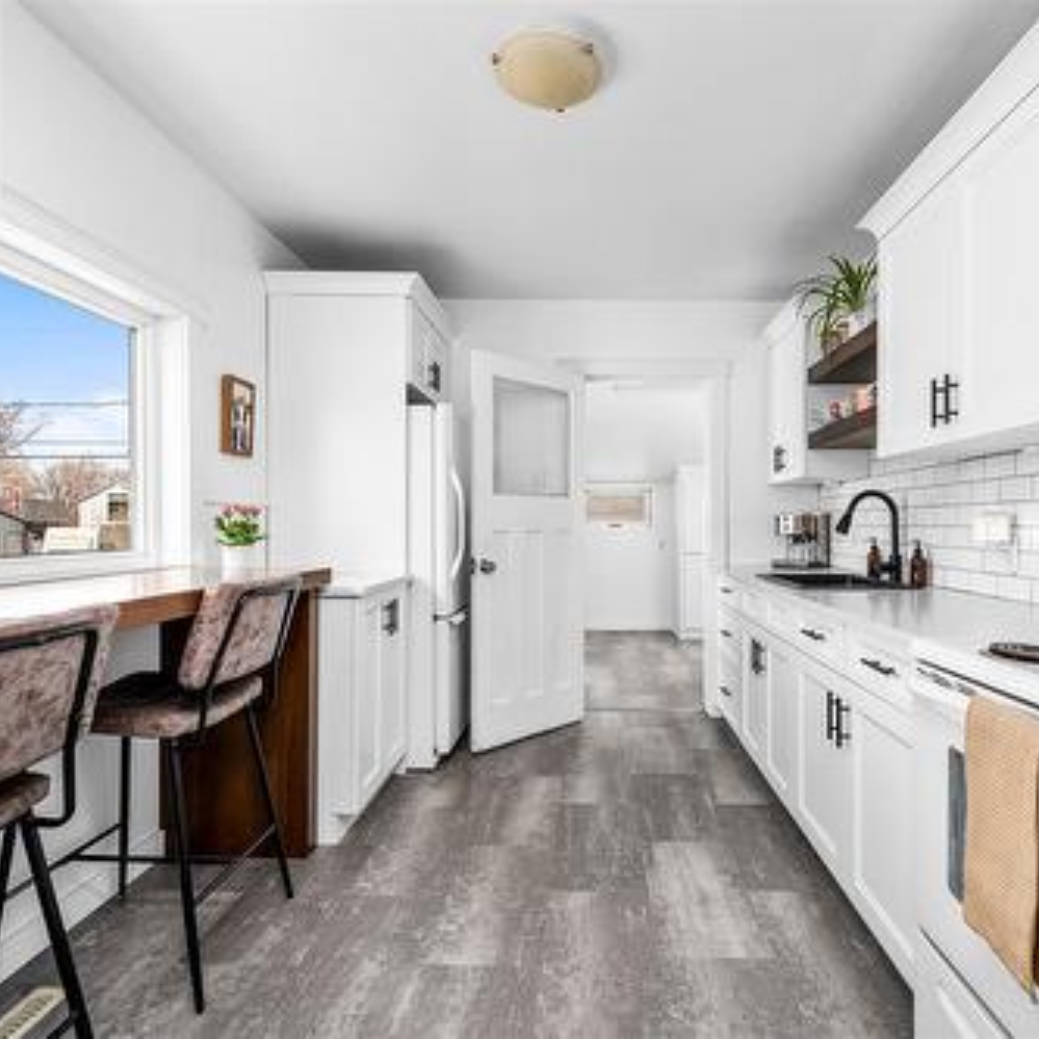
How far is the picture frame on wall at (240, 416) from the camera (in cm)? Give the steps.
Edges: (238, 375), (237, 457)
Actual size ≈ 33.0 cm
Size in pixels = √((238 − 237)² + (457 − 375)²) = 82 px
Focal length ≈ 710 px
Distance from the camera = focal length × actual size / size in pixels = 710 × 33.0 / 82 = 285.7 cm
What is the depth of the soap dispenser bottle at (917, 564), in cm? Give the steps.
Edges: (920, 540), (919, 588)
Actual size ≈ 18.2 cm
Size in pixels = √((920 − 919)² + (588 − 540)²) = 48 px
Distance from the camera = focal length × actual size / size in pixels = 710 × 18.2 / 48 = 269.2 cm
